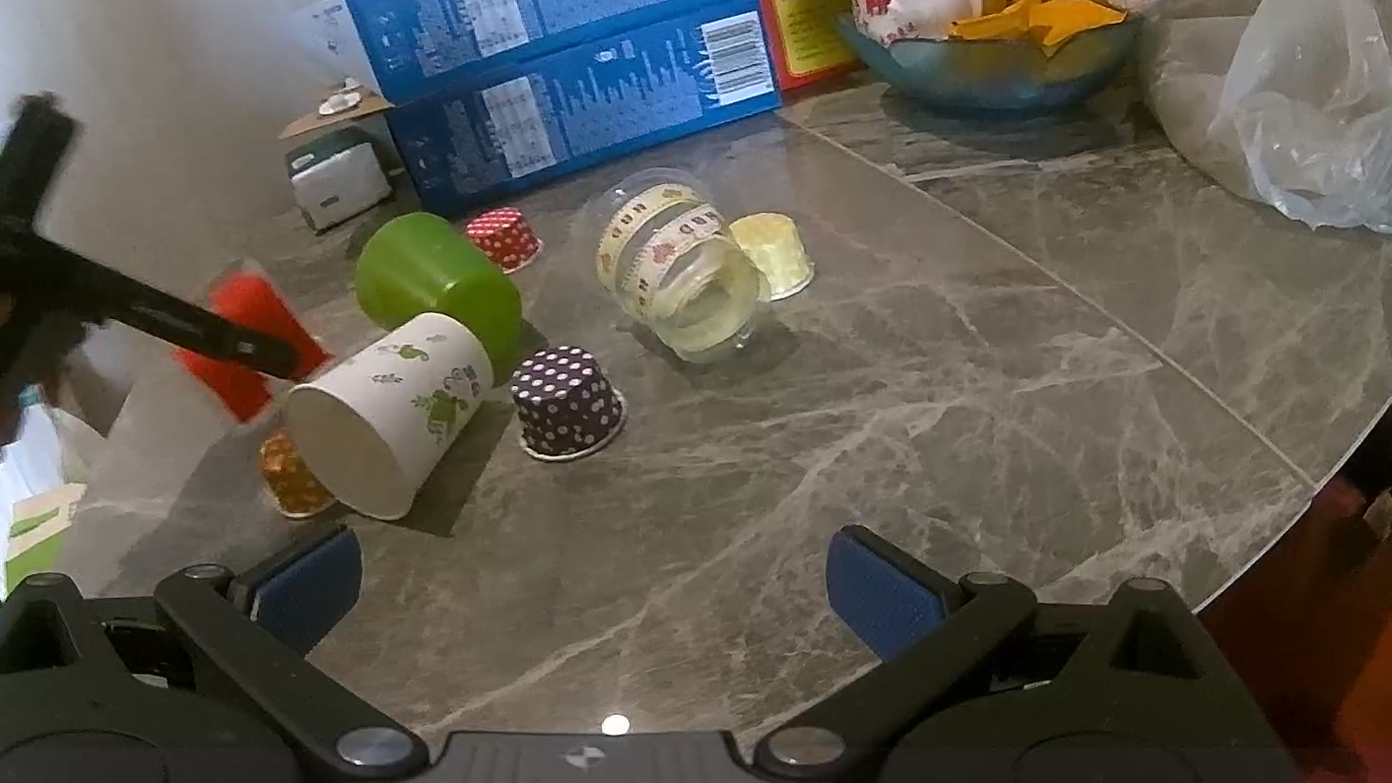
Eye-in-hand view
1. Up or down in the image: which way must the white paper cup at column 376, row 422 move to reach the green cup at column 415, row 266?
up
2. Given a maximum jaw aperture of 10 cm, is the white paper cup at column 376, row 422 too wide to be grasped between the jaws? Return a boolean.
false
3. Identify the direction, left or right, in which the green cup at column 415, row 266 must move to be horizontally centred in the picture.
right
